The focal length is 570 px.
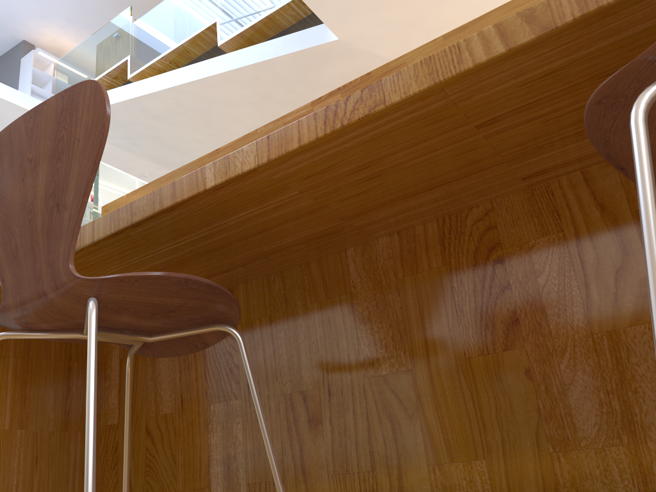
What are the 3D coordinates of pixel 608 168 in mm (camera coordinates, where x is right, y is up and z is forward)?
(516, 143, 1044)

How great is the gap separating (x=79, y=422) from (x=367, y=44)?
4.38 m

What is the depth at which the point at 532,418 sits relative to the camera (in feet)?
3.34

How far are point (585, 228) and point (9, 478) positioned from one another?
1.46 m

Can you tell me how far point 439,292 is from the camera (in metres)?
1.17

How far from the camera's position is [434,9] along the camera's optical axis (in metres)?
4.72

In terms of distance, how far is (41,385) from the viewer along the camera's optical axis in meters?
1.56

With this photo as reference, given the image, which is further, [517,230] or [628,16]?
[517,230]

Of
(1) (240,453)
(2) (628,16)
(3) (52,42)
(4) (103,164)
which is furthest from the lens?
(3) (52,42)

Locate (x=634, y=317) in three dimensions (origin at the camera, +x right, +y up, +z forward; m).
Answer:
(0.52, -0.12, 0.97)

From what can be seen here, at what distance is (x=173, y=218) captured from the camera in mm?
1062

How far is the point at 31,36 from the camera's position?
943cm

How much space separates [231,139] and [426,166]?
23.0 feet

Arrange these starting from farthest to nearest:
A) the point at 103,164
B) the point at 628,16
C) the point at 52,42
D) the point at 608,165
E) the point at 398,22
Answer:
the point at 52,42
the point at 398,22
the point at 103,164
the point at 608,165
the point at 628,16

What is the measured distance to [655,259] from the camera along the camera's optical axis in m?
0.39

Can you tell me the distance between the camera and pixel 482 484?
104 cm

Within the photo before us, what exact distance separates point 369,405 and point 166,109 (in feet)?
21.1

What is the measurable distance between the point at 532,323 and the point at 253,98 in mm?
5799

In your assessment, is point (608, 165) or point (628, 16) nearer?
point (628, 16)

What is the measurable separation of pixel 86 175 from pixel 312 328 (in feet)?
2.18

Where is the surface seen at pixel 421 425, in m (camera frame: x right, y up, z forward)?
(0.19, -0.36, 1.13)

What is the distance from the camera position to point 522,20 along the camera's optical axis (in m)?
0.71

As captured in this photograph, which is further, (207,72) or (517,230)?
(207,72)
